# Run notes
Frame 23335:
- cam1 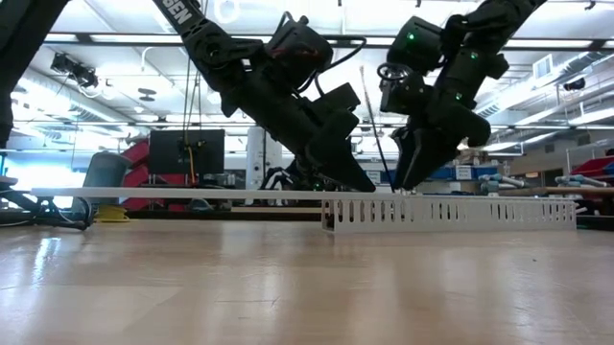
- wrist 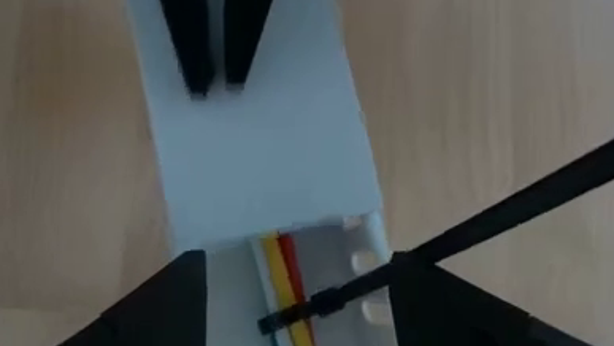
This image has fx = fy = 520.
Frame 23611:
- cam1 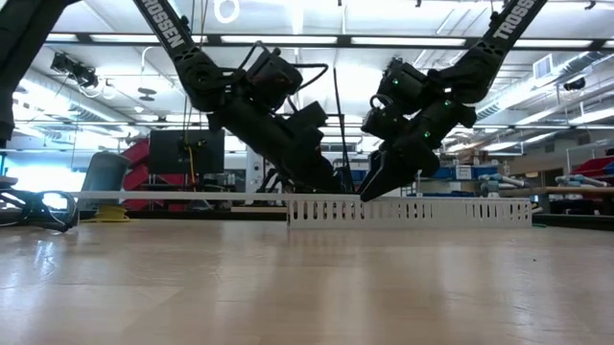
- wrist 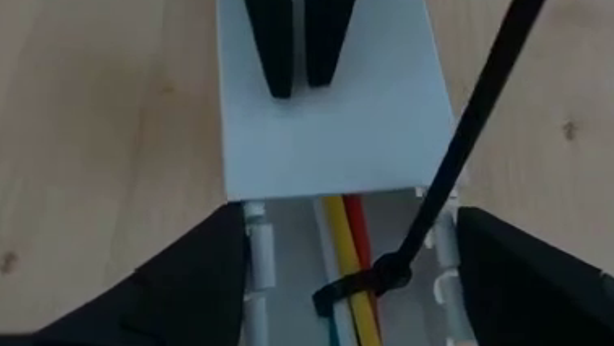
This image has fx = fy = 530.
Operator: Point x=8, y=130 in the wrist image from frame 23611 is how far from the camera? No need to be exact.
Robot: 15 centimetres
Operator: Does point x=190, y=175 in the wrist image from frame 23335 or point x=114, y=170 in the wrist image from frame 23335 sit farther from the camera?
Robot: Point x=114, y=170 in the wrist image from frame 23335
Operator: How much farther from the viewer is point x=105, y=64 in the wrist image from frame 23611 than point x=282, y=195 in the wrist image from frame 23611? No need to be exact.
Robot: 5 centimetres
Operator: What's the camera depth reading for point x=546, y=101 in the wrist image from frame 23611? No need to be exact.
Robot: 16 centimetres
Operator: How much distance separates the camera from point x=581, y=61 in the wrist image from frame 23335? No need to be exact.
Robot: 20 centimetres
